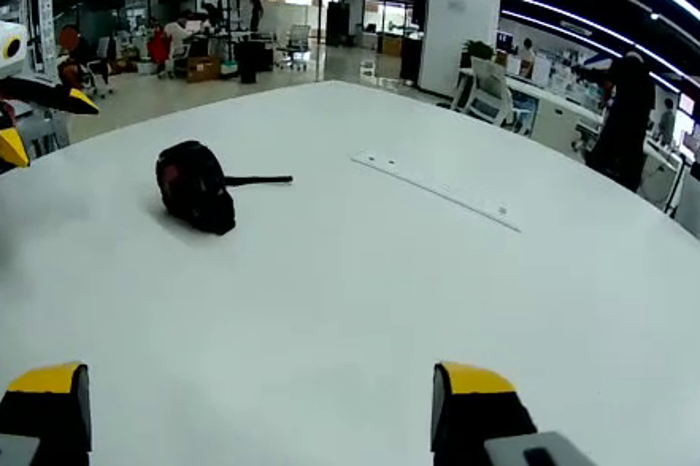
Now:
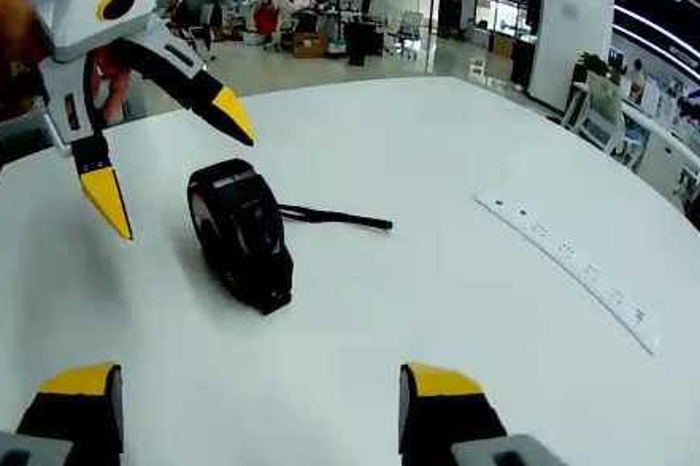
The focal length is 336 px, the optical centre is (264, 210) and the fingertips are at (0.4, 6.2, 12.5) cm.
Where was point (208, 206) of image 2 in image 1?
[177, 168]
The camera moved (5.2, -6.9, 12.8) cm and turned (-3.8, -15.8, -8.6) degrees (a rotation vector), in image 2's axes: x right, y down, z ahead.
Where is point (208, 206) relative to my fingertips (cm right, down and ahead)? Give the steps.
Match in image 1: (177, 168)
Lens distortion: small
Corrected for the turn = (177, 168) rotated by (3.8, 15.8, 8.6) degrees = (280, 141)
Shift in x = 280 - 208 = 72 px
Pixels from centre = 280 - 264 = 16 px
Depth = (focal length · move right - pixels from centre · move ahead) / shift = (336 · 5.2 - 16 · 12.8) / 72 = (1747.2 - 204.8) / 72 = 1542.4 / 72 = 21.4 cm
Right of the camera = (x - centre x) · depth / focal length = (208 - 264) · 21.4 / 336 = -3.6 cm
Down from the camera = (y - centre y) · depth / focal length = (206 - 210) · 21.4 / 336 = -0.3 cm
Offset = (right, down, depth) - fingertips = (-3.6, -0.3, 21.4) - (0.4, 6.2, 12.5) = (-4.0, -6.5, 8.9) cm
Is that point where the fingertips would close? no
